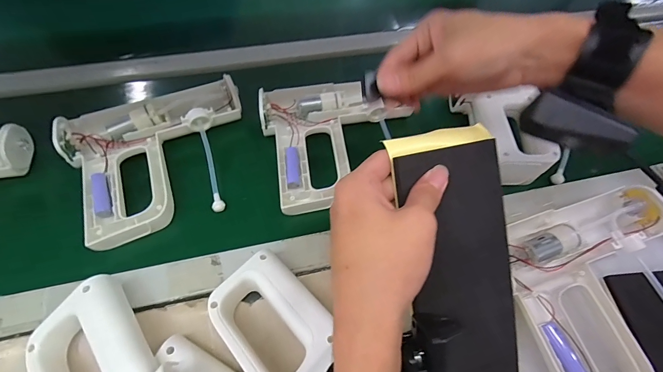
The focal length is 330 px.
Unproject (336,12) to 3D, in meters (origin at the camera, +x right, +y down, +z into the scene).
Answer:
(0.016, -0.559, 1.074)

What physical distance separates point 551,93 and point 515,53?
1.52 inches

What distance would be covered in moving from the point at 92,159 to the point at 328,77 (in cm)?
40.6

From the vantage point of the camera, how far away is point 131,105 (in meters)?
0.447

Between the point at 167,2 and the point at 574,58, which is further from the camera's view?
the point at 167,2

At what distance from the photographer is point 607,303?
0.334 meters

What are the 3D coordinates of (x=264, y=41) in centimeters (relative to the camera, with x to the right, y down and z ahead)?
(-22.1, -47.4, 109.5)

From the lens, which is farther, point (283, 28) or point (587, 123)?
point (283, 28)

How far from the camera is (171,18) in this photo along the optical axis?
96.6cm

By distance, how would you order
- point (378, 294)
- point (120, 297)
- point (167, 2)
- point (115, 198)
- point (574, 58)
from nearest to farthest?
point (378, 294) → point (574, 58) → point (120, 297) → point (115, 198) → point (167, 2)

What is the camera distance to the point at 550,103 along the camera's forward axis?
242 millimetres

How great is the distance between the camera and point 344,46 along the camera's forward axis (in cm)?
59.2

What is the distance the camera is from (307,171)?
40.7 cm

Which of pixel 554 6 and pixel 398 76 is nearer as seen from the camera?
pixel 398 76

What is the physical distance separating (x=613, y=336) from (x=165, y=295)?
43.4 centimetres

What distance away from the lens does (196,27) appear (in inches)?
39.50

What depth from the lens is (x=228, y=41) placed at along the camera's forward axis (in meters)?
1.052

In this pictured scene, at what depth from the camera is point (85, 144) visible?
1.341 ft

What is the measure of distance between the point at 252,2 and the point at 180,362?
1.017 metres

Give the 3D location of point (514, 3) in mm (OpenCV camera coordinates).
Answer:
(572, -568, 1042)

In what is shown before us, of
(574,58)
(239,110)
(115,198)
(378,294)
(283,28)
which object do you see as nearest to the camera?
(378,294)

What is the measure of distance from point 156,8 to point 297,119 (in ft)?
2.533

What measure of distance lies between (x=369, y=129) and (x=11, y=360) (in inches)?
18.27
